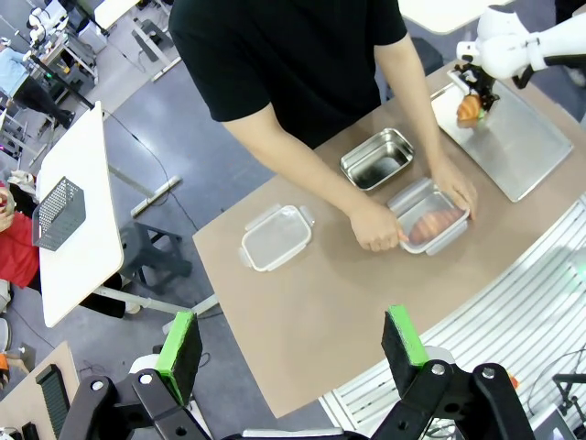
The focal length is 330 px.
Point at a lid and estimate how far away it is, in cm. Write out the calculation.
Position in the image: (279, 234)
Edges: (243, 261), (309, 212)
Apparent span = sqrt((309 - 243)^2 + (261 - 212)^2) = 82 px
True span: about 22.9 cm
Distance from the camera = focal length * true span / apparent span = 330 * 22.9 / 82 = 92.2 cm
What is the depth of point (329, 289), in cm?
81.3
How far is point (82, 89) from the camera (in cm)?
372.1
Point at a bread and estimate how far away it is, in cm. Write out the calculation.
Position in the image: (432, 224)
Edges: (426, 213), (440, 233)
Apparent span = sqrt((440 - 426)^2 + (233 - 213)^2) = 24 px
True span: about 5.7 cm
Distance from the camera = focal length * true span / apparent span = 330 * 5.7 / 24 = 78.4 cm
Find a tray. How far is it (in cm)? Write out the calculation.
Position in the image: (379, 158)
Edges: (365, 141), (389, 178)
Apparent span = sqrt((389 - 365)^2 + (178 - 141)^2) = 44 px
True span: about 12.0 cm
Distance from the camera = focal length * true span / apparent span = 330 * 12.0 / 44 = 90.0 cm
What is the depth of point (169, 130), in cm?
263.9
